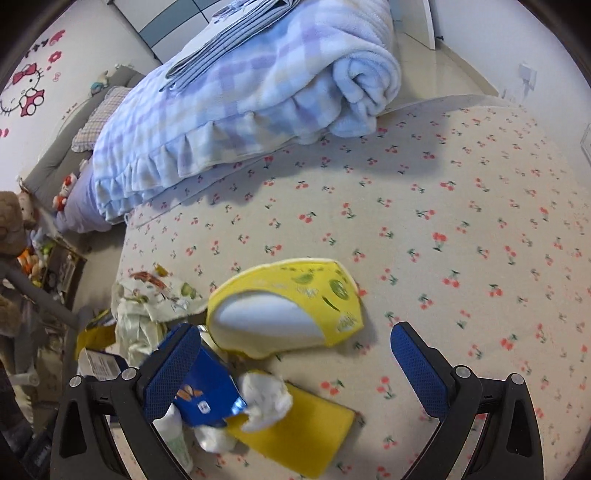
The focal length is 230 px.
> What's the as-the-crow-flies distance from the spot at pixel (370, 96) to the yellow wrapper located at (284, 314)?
Approximately 19.8 cm
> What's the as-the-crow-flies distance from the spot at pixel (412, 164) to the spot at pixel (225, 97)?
Approximately 21.3 cm
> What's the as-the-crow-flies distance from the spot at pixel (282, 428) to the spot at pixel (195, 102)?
Approximately 32.6 cm
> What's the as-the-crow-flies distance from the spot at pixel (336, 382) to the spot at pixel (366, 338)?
Approximately 4.2 cm
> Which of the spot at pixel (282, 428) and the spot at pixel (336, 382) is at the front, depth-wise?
The spot at pixel (282, 428)
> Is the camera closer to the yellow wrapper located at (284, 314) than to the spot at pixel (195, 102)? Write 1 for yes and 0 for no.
1
